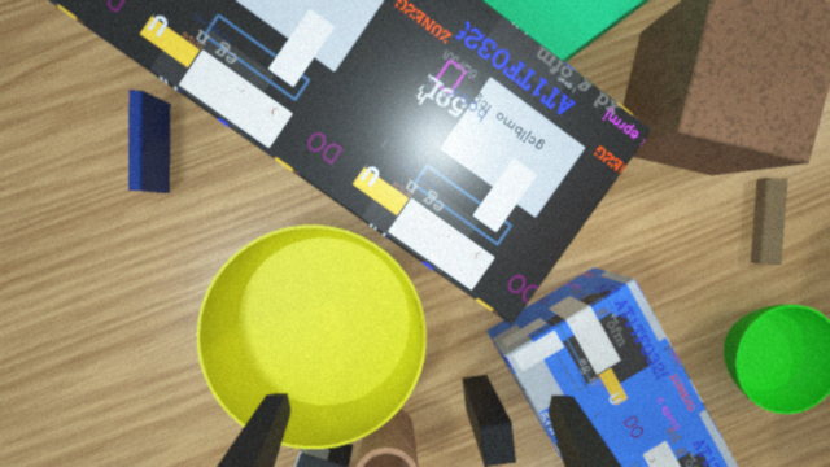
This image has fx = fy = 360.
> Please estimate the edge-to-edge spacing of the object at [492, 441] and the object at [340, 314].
About 1.3 in.
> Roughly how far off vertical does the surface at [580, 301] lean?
About 0 degrees.
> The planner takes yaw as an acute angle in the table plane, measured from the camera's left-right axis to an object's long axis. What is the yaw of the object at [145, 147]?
About 87 degrees.
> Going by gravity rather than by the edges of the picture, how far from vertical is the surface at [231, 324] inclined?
About 22 degrees.
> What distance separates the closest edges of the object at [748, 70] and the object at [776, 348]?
About 3.3 in.
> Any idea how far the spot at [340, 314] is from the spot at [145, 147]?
About 5.6 in.
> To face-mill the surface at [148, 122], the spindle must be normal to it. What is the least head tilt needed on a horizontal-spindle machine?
About 1 degree.
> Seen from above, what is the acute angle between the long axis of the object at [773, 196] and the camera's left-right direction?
About 88 degrees.
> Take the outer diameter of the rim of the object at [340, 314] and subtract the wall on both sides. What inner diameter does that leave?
About 4.7 in.
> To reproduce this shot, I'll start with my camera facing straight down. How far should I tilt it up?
About 3 degrees.
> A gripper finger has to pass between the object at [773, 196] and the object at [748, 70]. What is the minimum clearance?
About 1.1 in.
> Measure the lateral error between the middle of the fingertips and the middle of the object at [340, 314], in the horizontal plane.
About 2.1 in.
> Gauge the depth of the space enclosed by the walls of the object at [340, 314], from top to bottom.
About 1.2 in.
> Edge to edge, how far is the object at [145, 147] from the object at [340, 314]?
About 2.4 in.
